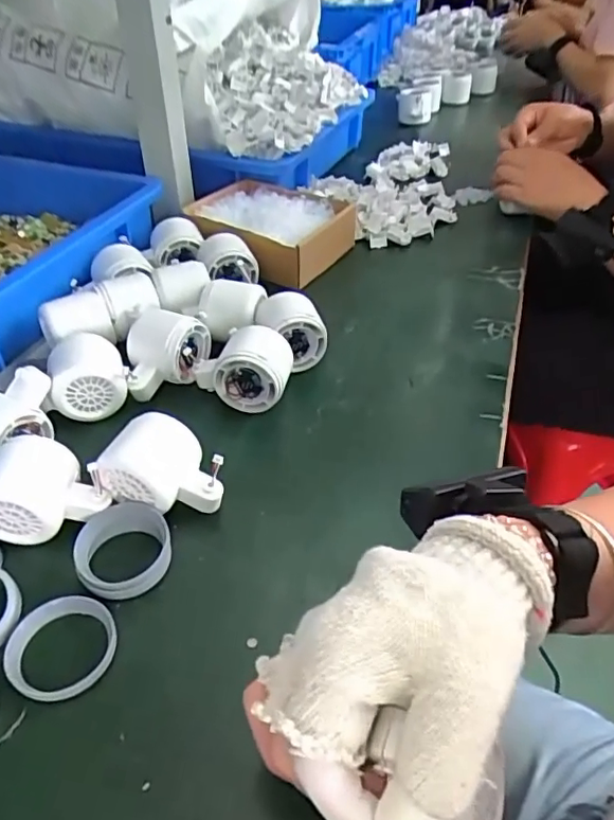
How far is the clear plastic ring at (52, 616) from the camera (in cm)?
34.3
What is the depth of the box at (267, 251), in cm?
71.5
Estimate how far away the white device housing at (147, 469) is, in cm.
40.8
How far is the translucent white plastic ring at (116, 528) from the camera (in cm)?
38.0
